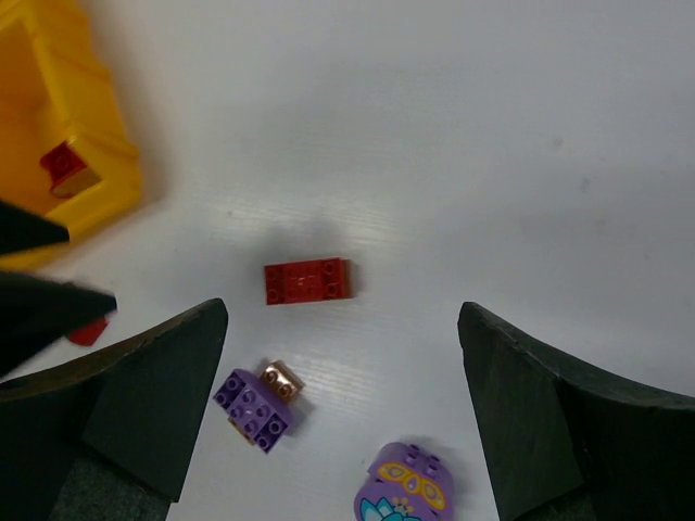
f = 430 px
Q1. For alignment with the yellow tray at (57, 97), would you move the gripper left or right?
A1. Pretty sure it's left.

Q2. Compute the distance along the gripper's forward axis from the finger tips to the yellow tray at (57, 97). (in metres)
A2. Looks like 0.233 m.

